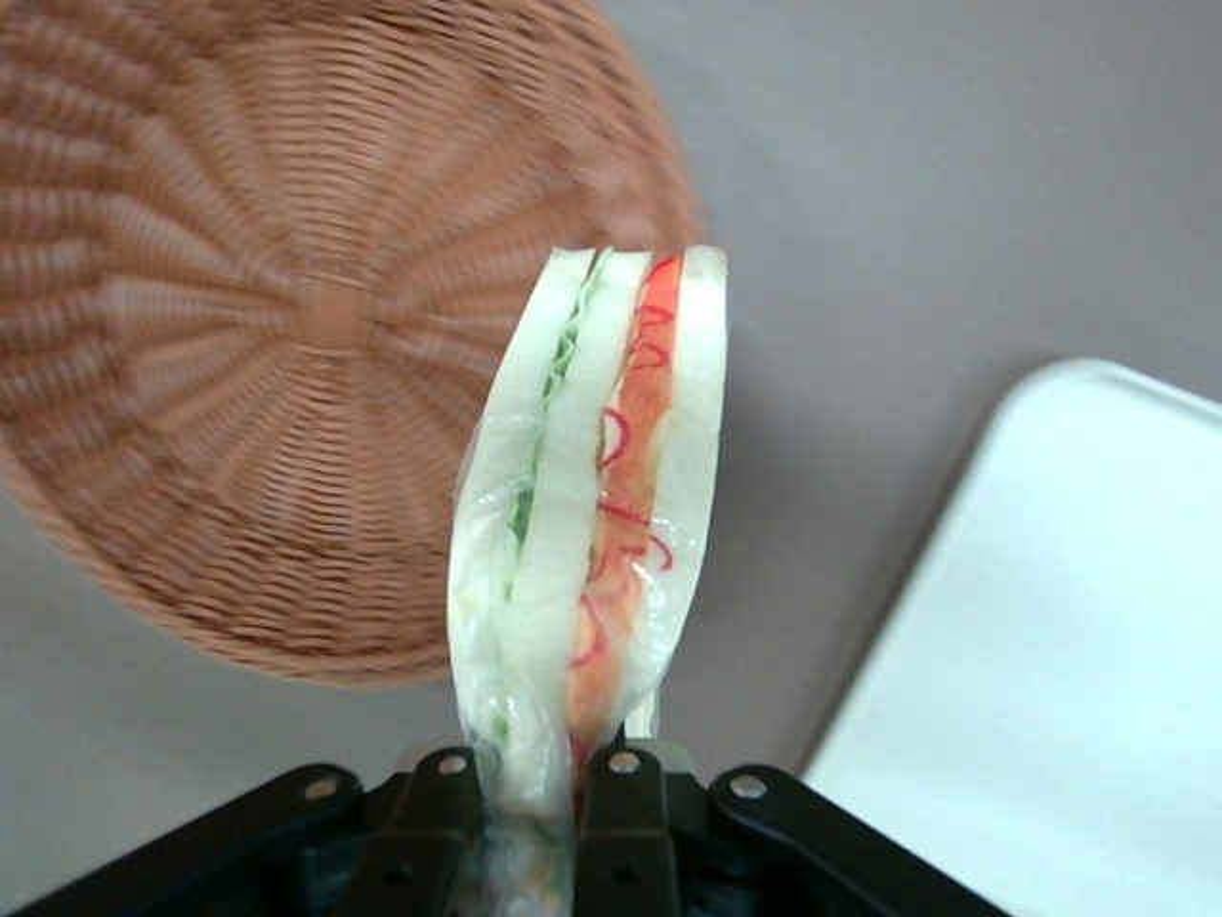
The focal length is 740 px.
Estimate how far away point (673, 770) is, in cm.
12.4
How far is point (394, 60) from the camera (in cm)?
27.6
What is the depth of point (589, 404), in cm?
15.1
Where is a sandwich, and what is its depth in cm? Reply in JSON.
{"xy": [594, 495], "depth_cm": 13.9}
